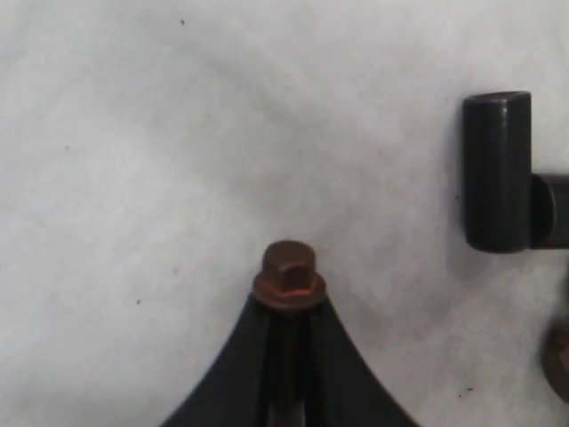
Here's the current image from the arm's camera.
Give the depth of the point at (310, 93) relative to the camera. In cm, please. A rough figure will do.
11 centimetres
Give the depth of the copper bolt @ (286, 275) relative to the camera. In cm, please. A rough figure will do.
10 centimetres
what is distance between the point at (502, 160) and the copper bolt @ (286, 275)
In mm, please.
61 millimetres
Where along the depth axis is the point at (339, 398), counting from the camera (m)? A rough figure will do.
0.08 metres
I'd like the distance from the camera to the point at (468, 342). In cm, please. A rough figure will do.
13 centimetres
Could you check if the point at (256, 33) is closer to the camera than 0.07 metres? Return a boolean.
false
